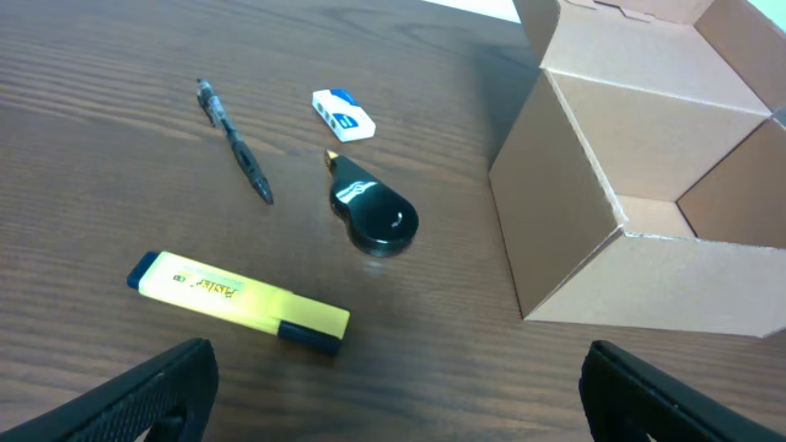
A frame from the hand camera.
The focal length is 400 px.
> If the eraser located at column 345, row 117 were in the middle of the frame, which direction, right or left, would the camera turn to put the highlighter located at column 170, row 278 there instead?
left
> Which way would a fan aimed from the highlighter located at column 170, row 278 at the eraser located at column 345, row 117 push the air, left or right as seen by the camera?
right
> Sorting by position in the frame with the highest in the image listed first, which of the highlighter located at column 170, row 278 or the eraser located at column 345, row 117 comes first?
the eraser
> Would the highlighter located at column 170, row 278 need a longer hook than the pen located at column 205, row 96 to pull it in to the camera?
no
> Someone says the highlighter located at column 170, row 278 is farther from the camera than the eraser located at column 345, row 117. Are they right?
no
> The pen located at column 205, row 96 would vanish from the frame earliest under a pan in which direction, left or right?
right
